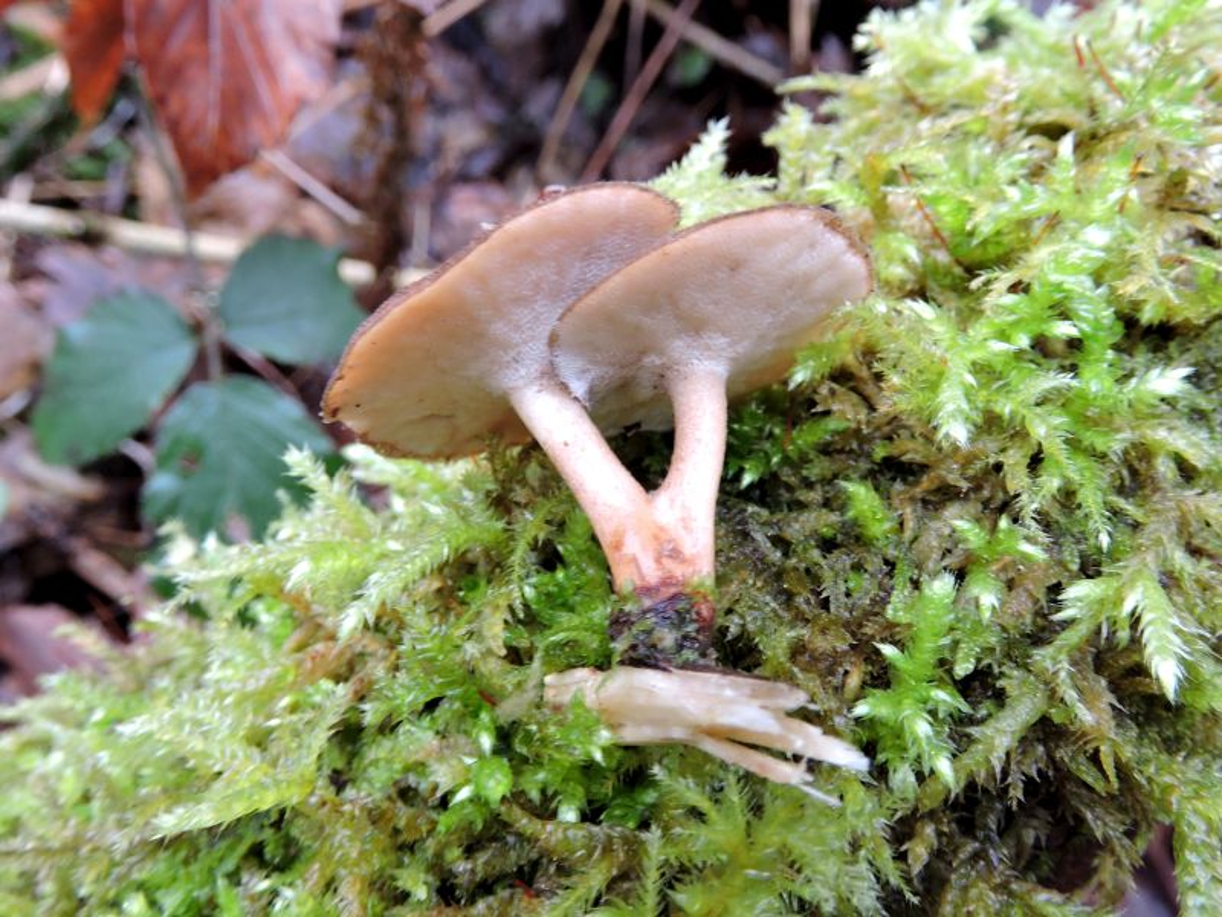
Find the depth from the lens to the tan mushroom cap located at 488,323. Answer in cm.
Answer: It's roughly 11 centimetres from the lens.
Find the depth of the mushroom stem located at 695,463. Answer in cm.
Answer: It's roughly 11 centimetres from the lens.
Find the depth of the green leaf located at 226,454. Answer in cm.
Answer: It's roughly 19 centimetres from the lens.
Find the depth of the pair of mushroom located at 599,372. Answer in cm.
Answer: It's roughly 11 centimetres from the lens.
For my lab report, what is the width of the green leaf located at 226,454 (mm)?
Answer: About 32 millimetres, judging by the image.
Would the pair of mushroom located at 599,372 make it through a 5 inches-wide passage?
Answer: yes
